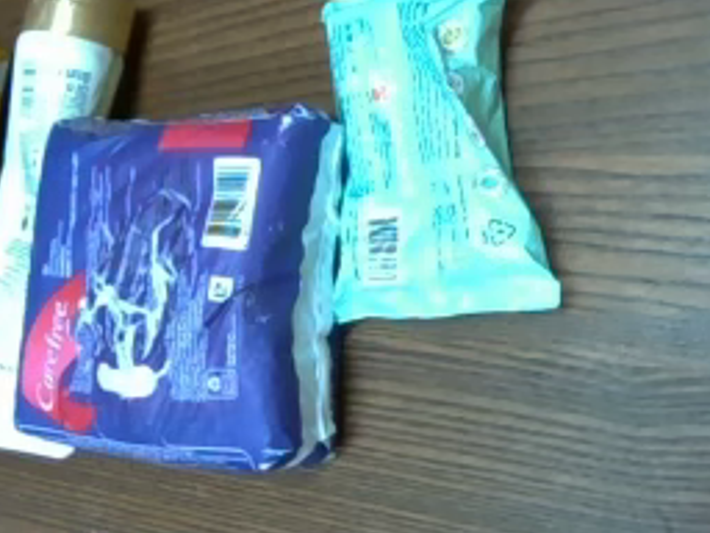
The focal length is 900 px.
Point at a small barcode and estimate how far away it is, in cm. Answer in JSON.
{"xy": [237, 170], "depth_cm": 32.2}
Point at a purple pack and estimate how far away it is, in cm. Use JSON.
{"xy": [173, 373], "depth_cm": 31.5}
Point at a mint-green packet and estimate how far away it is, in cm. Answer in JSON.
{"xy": [445, 254], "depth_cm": 31.7}
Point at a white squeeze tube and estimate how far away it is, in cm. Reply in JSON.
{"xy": [81, 18], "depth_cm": 39.9}
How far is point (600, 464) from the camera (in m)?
0.30
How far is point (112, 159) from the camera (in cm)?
34.7
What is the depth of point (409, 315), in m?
0.33
